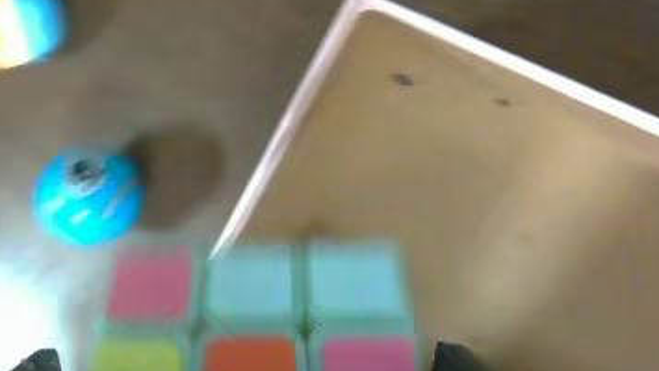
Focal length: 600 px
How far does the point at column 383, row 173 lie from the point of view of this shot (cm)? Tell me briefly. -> In camera coordinates, the point at column 383, row 173 has a depth of 31.9 centimeters.
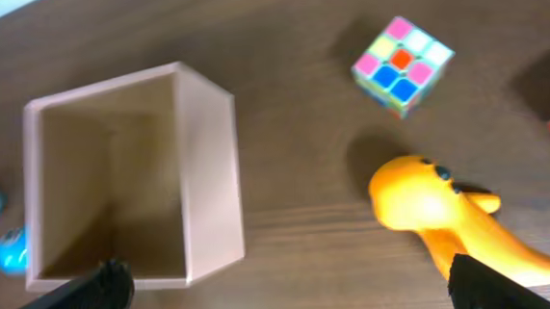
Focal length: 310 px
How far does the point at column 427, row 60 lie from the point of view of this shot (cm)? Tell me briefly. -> In camera coordinates, the point at column 427, row 60 has a depth of 24.9 centimeters.
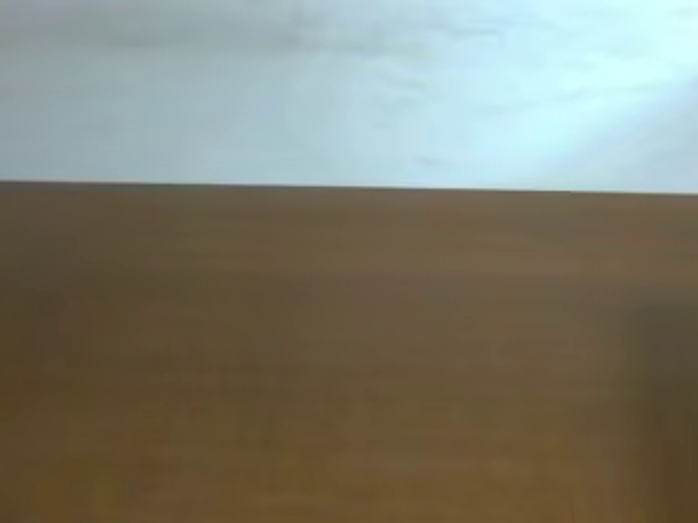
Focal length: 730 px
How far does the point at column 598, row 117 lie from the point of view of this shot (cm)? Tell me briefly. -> In camera coordinates, the point at column 598, row 117 has a depth of 57.4 centimeters.
